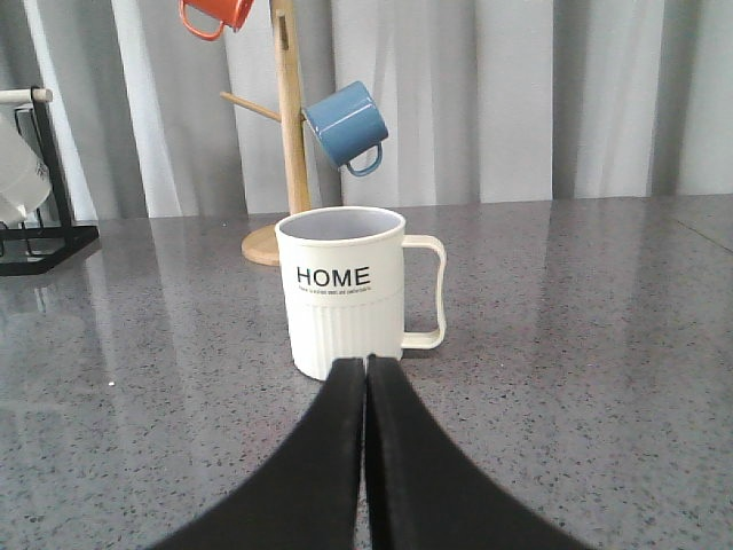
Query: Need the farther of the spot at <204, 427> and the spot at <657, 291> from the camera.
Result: spot at <657, 291>
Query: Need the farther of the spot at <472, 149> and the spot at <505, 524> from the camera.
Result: spot at <472, 149>
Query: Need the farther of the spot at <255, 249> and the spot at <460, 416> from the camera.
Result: spot at <255, 249>
